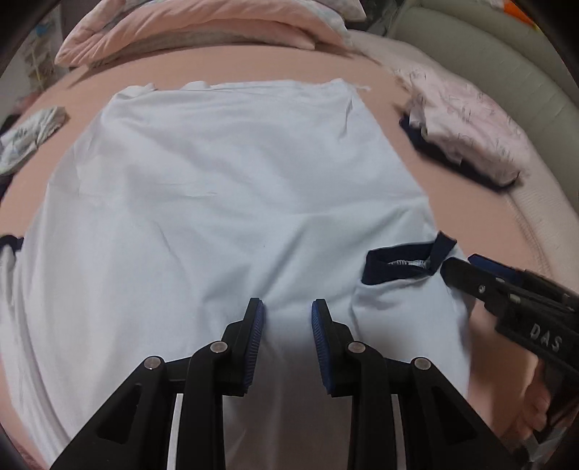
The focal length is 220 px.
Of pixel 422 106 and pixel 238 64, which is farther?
pixel 238 64

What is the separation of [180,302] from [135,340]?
0.119 feet

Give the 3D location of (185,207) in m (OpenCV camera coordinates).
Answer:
(-0.067, -0.026, 0.137)

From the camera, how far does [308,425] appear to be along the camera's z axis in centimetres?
8.6

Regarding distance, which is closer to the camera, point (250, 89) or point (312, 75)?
point (250, 89)

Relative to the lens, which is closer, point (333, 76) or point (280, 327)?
point (280, 327)

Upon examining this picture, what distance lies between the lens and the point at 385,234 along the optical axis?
13.8 cm

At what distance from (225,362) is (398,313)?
9.9cm

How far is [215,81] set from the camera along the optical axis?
25.5 cm

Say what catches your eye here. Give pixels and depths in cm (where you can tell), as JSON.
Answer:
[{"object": "navy cuff", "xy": [398, 260]}, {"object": "pale blue T-shirt", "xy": [224, 188], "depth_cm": 14.9}]

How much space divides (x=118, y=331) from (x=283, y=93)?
29.2 cm

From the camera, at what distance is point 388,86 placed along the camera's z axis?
13.65 inches

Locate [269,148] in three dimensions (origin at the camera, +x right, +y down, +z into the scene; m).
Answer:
(-0.015, -0.084, 0.179)

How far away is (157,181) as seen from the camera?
146 mm

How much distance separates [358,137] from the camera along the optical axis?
207 mm

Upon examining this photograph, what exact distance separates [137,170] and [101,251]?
7.8cm

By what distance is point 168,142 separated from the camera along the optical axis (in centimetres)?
17.1

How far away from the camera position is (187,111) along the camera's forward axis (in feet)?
0.65
